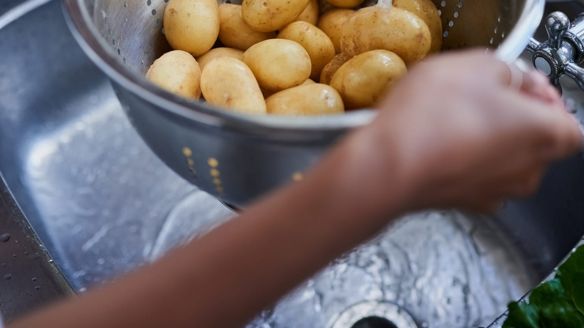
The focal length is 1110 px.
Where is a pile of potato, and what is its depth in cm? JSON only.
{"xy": [295, 38], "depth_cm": 74.6}
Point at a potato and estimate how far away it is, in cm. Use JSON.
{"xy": [386, 33], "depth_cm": 69.9}
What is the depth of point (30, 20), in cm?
94.3
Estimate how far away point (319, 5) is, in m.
0.81
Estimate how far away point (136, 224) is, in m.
0.89
